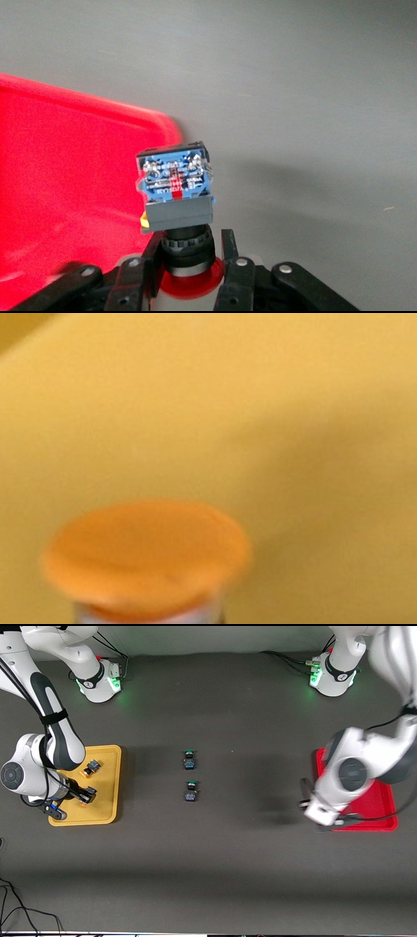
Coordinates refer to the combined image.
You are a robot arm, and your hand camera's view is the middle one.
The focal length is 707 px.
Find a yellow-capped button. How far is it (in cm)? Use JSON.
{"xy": [146, 557], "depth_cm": 13.2}
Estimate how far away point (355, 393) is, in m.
0.183
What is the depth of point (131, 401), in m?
0.182
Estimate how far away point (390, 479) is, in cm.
19.1
